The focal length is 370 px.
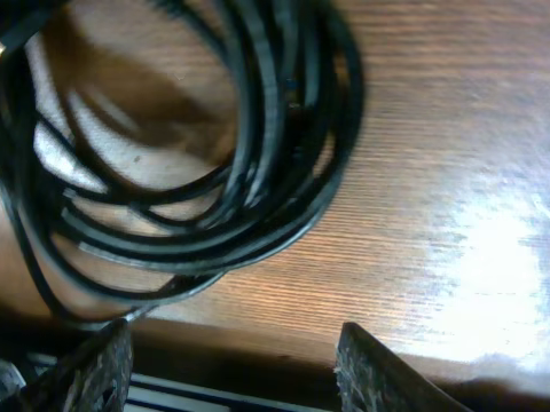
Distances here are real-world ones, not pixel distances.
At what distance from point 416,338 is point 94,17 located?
18.7cm

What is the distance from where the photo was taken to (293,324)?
0.18 metres

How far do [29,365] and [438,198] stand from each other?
236 mm

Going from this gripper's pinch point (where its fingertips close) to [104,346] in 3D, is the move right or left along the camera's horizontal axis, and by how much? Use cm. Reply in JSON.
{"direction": "left", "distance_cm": 2.5}

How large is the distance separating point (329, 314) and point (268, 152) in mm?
93

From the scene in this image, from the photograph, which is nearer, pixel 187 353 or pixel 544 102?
pixel 544 102

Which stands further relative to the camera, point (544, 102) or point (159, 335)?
point (159, 335)

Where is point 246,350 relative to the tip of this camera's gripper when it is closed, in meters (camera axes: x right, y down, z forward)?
(-0.006, 0.044, 0.107)

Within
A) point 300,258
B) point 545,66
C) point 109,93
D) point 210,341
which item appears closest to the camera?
point 545,66

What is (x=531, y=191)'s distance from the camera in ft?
0.44

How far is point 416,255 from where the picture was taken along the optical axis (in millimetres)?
153

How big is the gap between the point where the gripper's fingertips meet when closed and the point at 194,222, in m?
0.07

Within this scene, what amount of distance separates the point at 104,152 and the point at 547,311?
0.19 meters

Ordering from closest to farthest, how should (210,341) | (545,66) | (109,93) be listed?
(545,66), (109,93), (210,341)

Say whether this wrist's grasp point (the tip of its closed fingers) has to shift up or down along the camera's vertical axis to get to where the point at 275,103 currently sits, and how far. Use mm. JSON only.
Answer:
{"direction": "up", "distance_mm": 66}

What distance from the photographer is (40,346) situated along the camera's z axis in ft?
0.70

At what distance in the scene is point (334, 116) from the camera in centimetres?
12.3

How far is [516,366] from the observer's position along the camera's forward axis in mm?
176

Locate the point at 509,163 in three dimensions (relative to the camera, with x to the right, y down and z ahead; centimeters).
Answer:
(7.6, -1.4, 12.9)

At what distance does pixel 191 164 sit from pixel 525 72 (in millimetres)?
113

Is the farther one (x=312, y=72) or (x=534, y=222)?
(x=534, y=222)

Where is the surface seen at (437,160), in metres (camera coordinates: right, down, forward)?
(0.055, -0.015, 0.132)

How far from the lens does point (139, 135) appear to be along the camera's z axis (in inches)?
5.67

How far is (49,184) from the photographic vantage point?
0.439 ft

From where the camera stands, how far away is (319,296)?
17.3 centimetres

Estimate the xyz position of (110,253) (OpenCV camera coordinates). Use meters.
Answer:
(-0.061, 0.018, 0.131)

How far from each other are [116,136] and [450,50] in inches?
4.79
